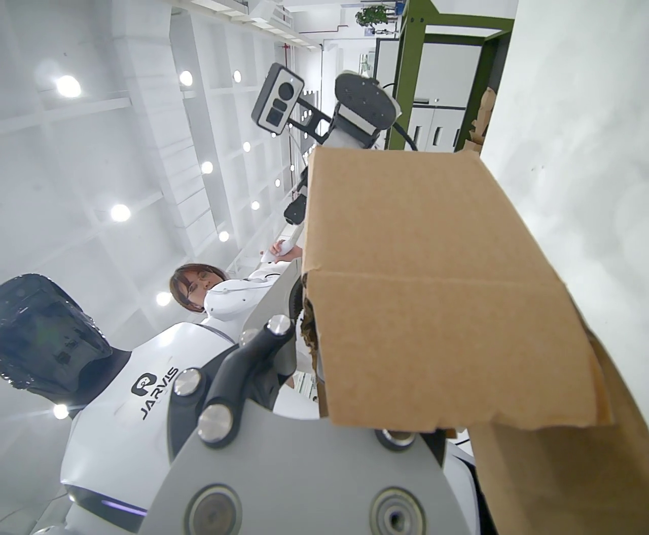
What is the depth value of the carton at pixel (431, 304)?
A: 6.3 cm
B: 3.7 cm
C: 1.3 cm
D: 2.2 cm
A
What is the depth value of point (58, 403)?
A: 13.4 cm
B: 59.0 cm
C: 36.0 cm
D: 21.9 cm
C
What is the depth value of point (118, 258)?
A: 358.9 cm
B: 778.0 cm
A
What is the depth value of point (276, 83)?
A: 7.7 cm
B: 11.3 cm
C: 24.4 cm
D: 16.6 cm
C
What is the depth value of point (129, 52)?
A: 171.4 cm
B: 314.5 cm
B
